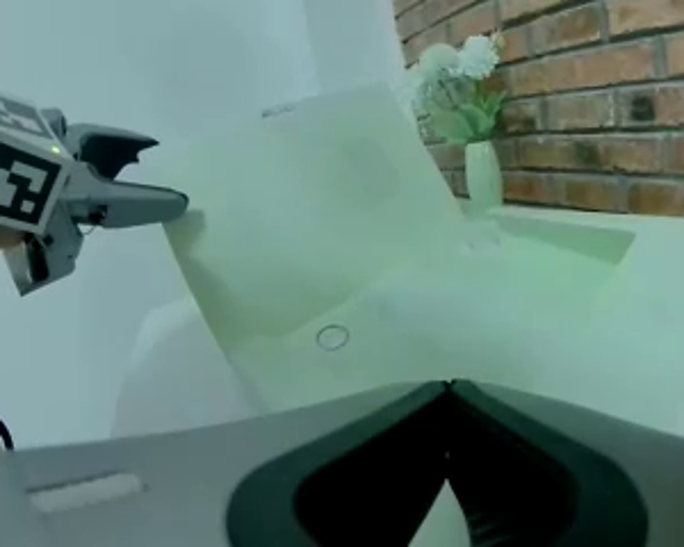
[request] Is the surface at column 432, row 26 nearer to the camera than the surface at column 169, row 78, or the other way round? Format: JSON
[reply] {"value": "surface at column 432, row 26"}
[request] Depth of the surface at column 251, row 147 from the viewer in centimeters? Format: JSON
[reply] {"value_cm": 36.9}
[request] depth check: the surface at column 655, row 197 vs the surface at column 377, row 78, which is farther
Format: JSON
[reply] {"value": "surface at column 377, row 78"}
[request] What depth does the camera see the surface at column 628, row 203 at in centimeters? Format: JSON
[reply] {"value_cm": 33.6}
[request] Say whether the surface at column 318, row 308 is located less than 20 centimeters from the camera that shot this. Format: JSON
[reply] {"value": false}
[request] How much is the distance from the surface at column 318, row 308 to the surface at column 377, row 78 in centimeters? Format: JSON
[reply] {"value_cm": 56.6}
